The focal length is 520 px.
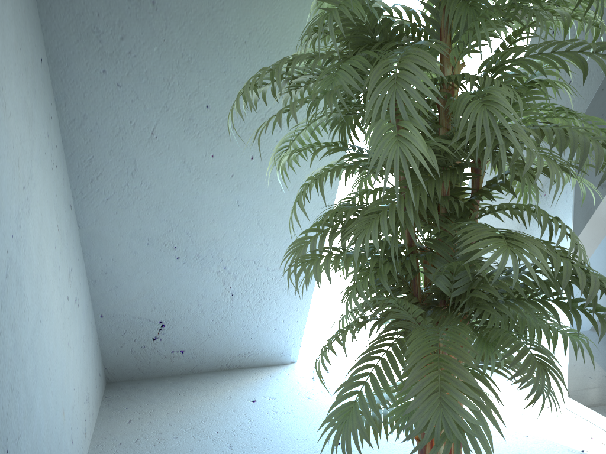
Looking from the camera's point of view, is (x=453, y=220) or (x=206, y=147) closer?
(x=453, y=220)

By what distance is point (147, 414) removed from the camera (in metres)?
2.58

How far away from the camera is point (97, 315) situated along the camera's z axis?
260 cm

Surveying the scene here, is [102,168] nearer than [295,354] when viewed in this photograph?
Yes

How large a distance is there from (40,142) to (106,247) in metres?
0.82

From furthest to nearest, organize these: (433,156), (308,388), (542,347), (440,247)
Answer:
(308,388), (440,247), (542,347), (433,156)

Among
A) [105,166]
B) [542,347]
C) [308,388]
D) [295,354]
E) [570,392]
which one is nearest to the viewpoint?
[542,347]

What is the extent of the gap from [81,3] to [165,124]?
49 cm

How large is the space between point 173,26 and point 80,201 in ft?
2.72

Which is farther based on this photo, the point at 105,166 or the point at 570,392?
the point at 570,392

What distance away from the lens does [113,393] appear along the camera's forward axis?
2.83 meters

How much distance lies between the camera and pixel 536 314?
4.05 ft

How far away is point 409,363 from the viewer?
1.04 m

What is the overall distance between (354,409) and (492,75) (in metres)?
0.86

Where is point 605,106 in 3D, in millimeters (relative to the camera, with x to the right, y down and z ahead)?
(1313, -525, 2277)

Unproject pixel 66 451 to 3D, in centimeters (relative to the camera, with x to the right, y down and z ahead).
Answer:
(-80, 77, 178)

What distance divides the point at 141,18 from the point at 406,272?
1189 millimetres

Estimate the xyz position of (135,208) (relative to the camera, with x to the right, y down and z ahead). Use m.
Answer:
(-0.71, -0.08, 2.21)

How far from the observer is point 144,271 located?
8.08ft

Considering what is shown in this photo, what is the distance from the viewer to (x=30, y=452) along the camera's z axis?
1330mm

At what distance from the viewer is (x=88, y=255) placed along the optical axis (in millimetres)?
2322

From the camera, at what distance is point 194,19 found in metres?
1.74

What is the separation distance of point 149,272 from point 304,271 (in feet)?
4.71
